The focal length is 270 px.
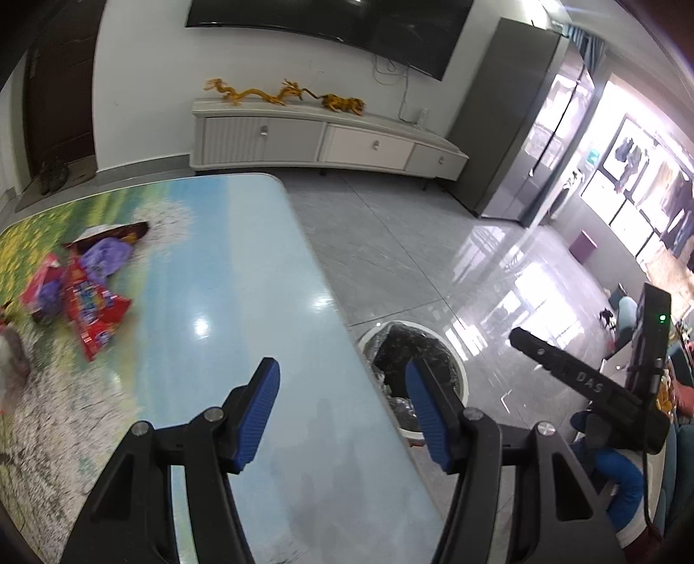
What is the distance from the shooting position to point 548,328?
122.8 centimetres

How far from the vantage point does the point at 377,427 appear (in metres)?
0.20

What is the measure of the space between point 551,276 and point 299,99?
2254 mm

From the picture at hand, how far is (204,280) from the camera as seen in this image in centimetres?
24.1

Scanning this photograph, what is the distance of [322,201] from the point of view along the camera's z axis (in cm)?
128.3

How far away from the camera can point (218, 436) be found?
0.07 m

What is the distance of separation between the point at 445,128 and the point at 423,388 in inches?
89.43

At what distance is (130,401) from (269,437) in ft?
0.38

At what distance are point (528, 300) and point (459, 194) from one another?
1004mm

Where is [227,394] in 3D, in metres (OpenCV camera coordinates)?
(-0.090, 0.078, 0.181)

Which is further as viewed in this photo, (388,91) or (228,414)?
(388,91)

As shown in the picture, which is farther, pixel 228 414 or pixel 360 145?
pixel 360 145

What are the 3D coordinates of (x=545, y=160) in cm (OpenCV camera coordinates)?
(169.8, -110.5, 154.4)

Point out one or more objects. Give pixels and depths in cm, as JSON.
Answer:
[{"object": "white trash bin", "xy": [392, 355], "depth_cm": 58.2}, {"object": "table", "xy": [243, 278], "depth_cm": 25.7}]

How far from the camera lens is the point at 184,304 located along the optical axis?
8.52 inches

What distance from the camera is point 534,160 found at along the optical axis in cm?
149.2

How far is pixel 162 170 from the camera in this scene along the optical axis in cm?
110.9

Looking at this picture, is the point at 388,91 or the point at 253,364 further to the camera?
the point at 388,91
